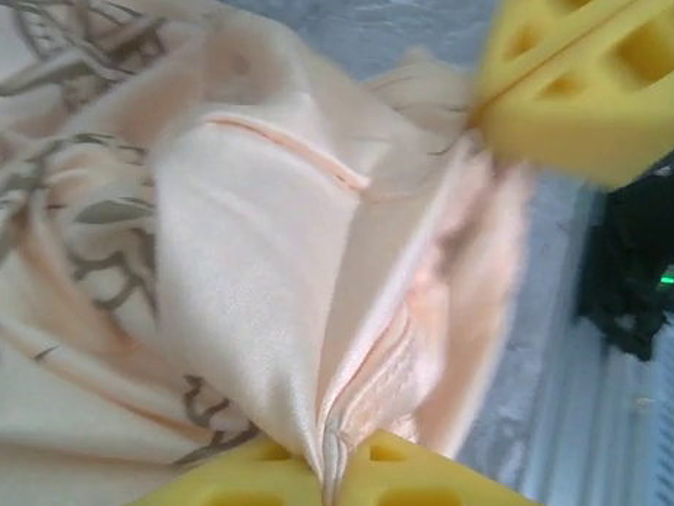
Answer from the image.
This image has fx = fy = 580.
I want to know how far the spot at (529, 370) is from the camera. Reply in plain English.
Looking through the camera, the spot at (529, 370) is about 326 millimetres away.

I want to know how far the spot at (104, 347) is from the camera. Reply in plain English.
Looking through the camera, the spot at (104, 347) is about 147 millimetres away.

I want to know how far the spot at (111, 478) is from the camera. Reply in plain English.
Looking through the camera, the spot at (111, 478) is about 157 millimetres away.

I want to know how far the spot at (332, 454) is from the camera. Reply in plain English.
Looking through the camera, the spot at (332, 454) is about 78 millimetres away.

